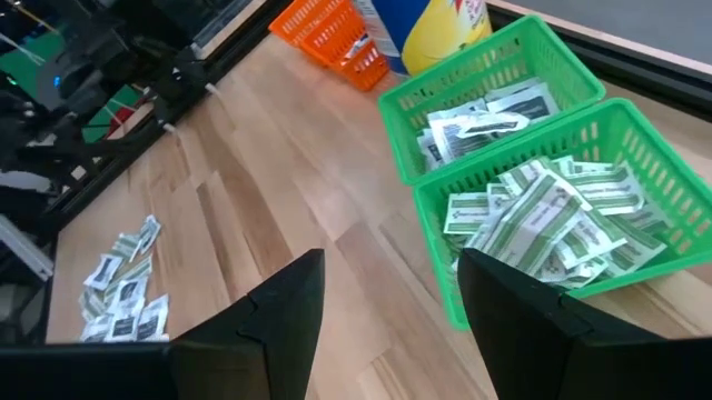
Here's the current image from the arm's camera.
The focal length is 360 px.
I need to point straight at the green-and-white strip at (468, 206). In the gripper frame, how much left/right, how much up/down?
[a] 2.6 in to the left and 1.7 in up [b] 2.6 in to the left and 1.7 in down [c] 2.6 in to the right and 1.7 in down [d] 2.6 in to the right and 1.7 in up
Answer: c
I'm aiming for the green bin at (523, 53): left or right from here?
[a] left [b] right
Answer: b
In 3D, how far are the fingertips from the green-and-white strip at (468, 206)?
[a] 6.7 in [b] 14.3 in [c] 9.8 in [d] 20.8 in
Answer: a
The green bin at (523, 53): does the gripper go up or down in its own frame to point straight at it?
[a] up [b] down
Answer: a
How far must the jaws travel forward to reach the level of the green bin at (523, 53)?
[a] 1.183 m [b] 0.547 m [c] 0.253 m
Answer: c
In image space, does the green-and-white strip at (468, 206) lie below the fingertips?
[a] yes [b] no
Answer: b
